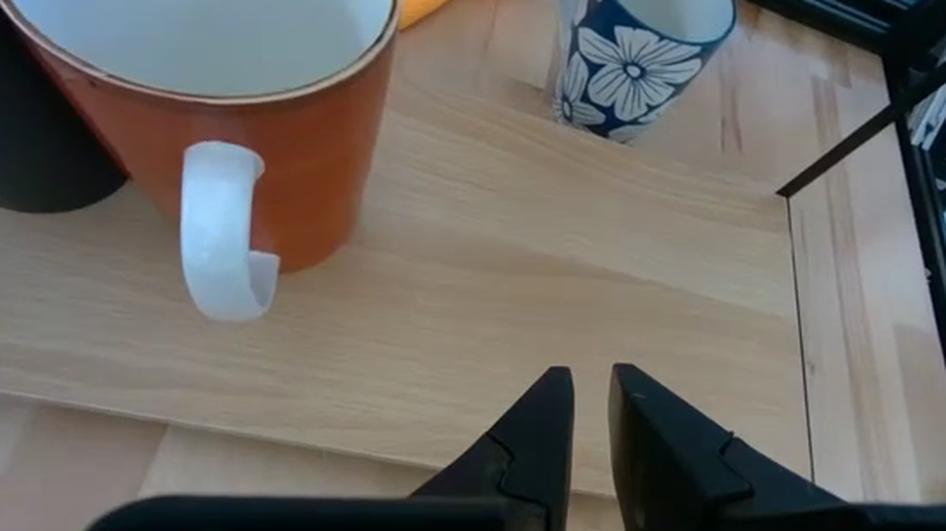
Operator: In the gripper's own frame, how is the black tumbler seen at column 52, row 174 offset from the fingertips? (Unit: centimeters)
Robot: Left 18.7 centimeters, up 2.8 centimeters, forward 10.4 centimeters
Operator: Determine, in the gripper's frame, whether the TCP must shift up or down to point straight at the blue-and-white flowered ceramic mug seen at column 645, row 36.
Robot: Up
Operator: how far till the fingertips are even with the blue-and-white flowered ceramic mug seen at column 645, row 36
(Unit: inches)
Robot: Approximately 8.7 inches
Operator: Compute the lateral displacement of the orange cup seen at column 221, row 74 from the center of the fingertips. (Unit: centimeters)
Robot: Left 9.0 centimeters
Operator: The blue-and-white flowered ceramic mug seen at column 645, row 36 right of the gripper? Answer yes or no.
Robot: Yes
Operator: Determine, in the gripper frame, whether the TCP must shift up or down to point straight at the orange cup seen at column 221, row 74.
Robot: Up
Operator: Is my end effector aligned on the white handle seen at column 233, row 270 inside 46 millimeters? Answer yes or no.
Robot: No
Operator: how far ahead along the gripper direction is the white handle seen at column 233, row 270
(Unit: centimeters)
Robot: Approximately 3.6 centimeters
